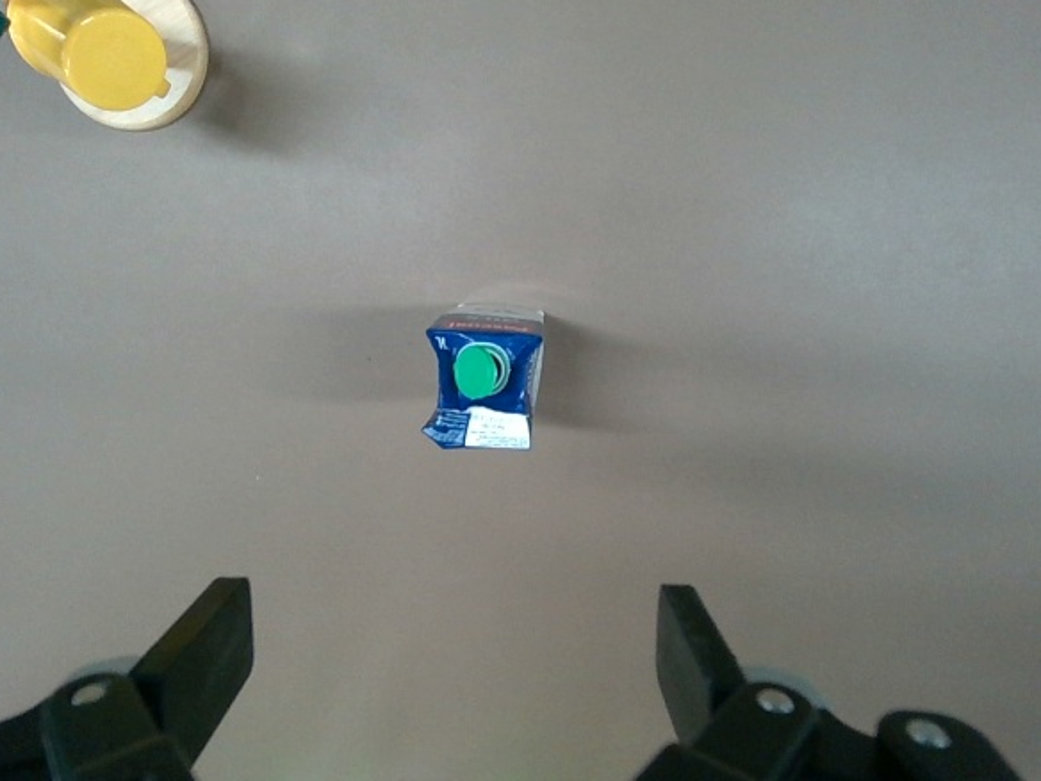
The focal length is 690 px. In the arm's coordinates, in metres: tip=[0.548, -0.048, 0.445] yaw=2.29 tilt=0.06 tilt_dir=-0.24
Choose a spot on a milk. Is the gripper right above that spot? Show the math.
Milk: at (485, 380)
Going straight down, the gripper lands at: (503, 413)
Gap right in the picture: about -0.009 m
Gap up in the picture: about 0.021 m
Picture right, in the arm's axes = (cos(yaw), sin(yaw)) = (cos(2.29), sin(2.29)) = (-0.659, 0.752)
Picture up, in the arm's axes = (-sin(yaw), cos(yaw)) = (-0.752, -0.659)
Move = gap right * picture right + gap up * picture up = -0.009 * (-0.659, 0.752) + 0.021 * (-0.752, -0.659) = (-0.010, -0.021) m
Goal = tip + move = (0.548, -0.048) + (-0.010, -0.021) = (0.538, -0.069) m
Distance to move = sqrt((-0.010)^2 + (-0.021)^2) = 0.023 m
Lined up (within 0.02 m)? 0.023 >= 0.02, so no
